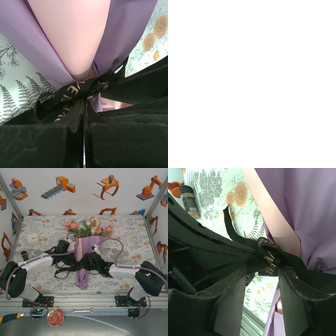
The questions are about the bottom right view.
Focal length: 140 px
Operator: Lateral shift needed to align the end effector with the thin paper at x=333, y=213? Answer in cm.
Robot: right by 6.3cm
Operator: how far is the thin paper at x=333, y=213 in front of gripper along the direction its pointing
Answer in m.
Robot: about 0.022m
